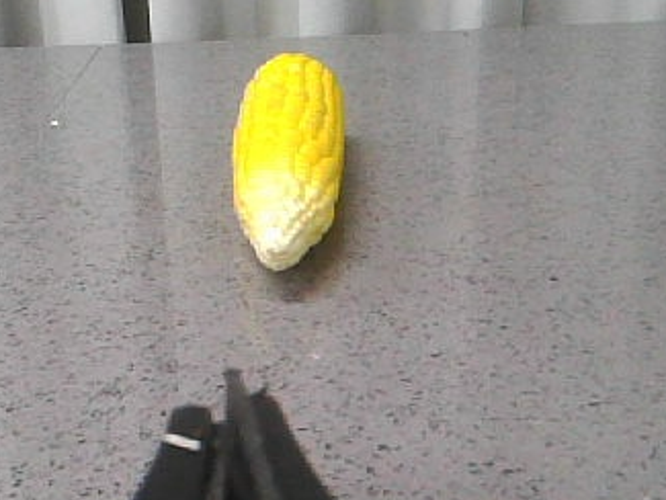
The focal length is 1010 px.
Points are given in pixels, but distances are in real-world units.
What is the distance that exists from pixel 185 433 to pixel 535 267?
0.302 m

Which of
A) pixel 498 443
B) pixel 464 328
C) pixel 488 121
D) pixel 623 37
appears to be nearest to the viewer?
pixel 498 443

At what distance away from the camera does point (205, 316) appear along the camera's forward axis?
0.355m

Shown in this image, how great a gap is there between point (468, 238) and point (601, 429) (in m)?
0.133

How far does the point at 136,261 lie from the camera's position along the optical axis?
0.398 meters

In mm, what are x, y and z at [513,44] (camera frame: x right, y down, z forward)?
(124, -143, 717)

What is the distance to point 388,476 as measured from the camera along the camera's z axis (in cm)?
27.6

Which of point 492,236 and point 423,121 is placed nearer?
point 492,236

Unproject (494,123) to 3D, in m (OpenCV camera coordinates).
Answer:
(0.085, -0.067, 0.551)

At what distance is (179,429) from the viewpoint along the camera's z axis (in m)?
0.106

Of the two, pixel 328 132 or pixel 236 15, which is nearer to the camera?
pixel 328 132

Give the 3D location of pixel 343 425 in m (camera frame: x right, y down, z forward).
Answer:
(0.003, 0.050, 0.297)

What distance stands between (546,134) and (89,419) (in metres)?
0.318

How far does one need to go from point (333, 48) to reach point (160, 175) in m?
0.271

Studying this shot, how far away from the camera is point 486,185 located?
46.9 centimetres

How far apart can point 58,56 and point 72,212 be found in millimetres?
309

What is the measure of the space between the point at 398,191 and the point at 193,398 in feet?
0.613

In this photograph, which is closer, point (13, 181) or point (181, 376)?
point (181, 376)

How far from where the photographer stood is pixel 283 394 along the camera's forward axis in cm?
31.1

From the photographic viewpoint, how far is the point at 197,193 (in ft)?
1.525

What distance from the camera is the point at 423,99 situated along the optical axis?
599 millimetres

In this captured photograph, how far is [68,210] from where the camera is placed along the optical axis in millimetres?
448

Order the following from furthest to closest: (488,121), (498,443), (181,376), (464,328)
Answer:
(488,121) → (464,328) → (181,376) → (498,443)
